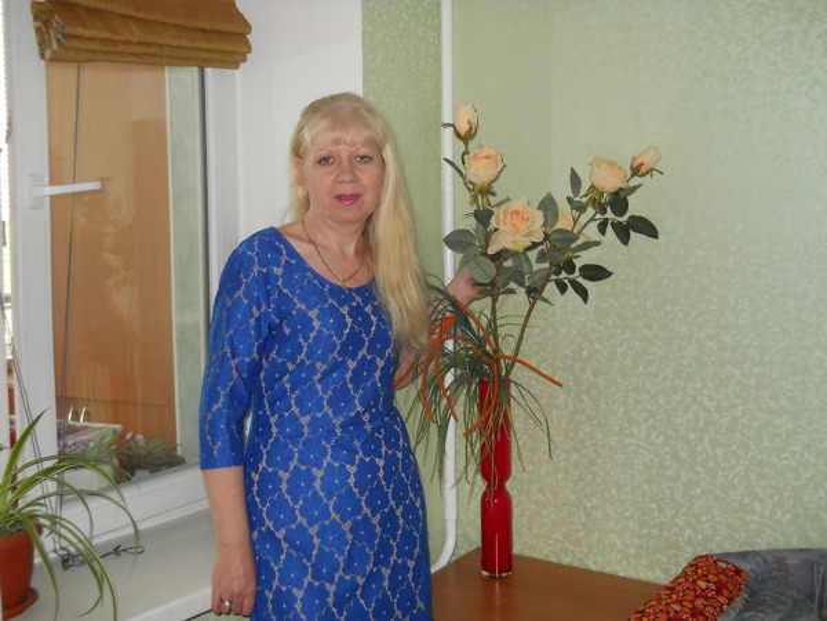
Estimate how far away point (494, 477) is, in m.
1.895
